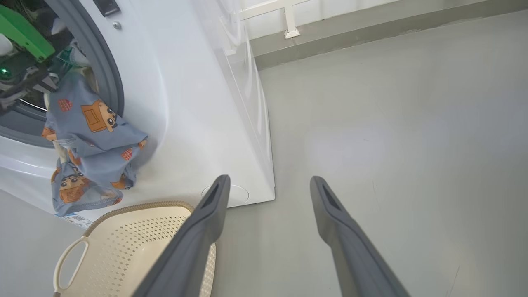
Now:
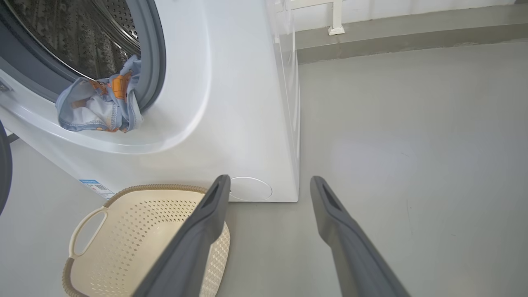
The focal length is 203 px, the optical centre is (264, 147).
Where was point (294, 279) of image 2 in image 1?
[281, 271]
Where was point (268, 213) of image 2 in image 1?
[249, 215]
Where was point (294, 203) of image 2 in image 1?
[272, 201]
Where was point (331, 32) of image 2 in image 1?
[287, 35]
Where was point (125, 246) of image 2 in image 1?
[112, 272]
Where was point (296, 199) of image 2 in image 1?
[272, 197]
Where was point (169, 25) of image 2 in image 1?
[120, 53]
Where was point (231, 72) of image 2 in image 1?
[185, 88]
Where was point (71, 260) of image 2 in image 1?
[58, 294]
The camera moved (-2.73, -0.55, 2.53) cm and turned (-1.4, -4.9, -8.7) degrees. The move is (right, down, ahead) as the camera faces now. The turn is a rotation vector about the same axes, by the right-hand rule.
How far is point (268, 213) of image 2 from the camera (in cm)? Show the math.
Same point in image 1: (249, 215)
Lens distortion: small
Corrected for the turn = (249, 215) rotated by (1.4, 4.9, 8.7) degrees = (257, 208)
Shift in x = 257 - 268 = -11 px
Pixels from centre = 257 - 264 = -7 px
Depth = (focal length * move right - pixels from centre * move ahead) / shift = (203 * (-2.73) - (-7) * 2.53) / (-11) = (-554.19 - (-17.71)) / (-11) = -536.48 / (-11) = 48.8 cm
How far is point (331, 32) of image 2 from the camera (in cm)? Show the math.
Same point in image 1: (287, 35)
Lens distortion: small
Corrected for the turn = (287, 35) rotated by (1.4, 4.9, 8.7) degrees = (323, 33)
Shift in x = 323 - 331 = -8 px, too small to triangulate
Estimated depth ~ 88.5 cm
